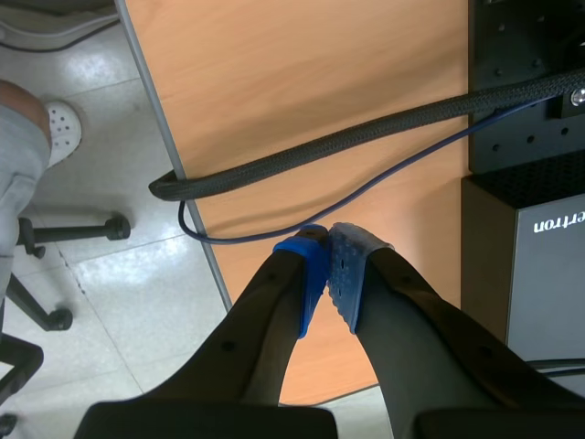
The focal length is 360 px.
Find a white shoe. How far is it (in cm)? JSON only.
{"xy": [64, 119], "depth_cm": 84.7}
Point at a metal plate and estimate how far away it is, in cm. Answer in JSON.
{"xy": [523, 40], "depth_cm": 26.4}
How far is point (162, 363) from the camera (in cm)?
120.4
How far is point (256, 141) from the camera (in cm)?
28.0
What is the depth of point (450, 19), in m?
0.259
